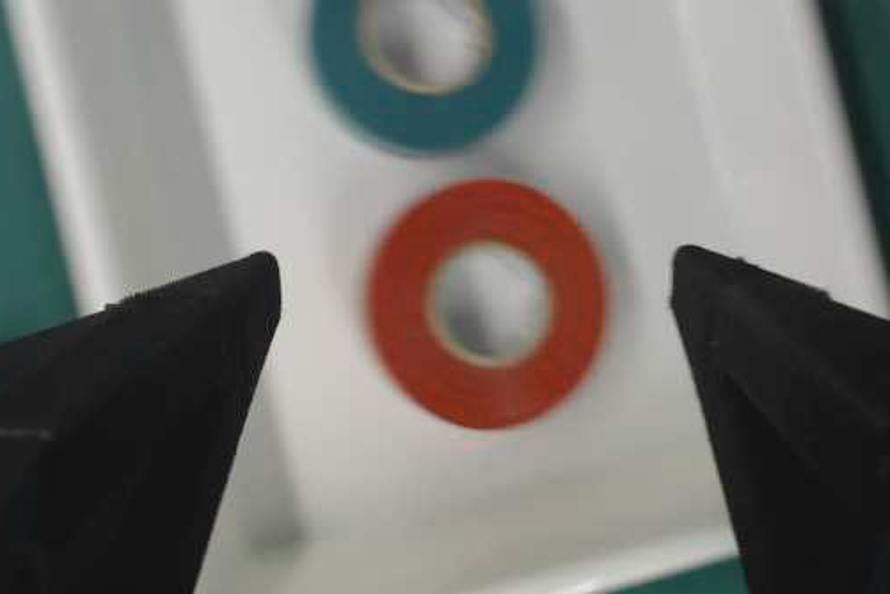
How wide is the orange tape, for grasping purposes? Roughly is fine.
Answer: 7 cm
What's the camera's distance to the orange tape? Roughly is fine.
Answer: 34 cm
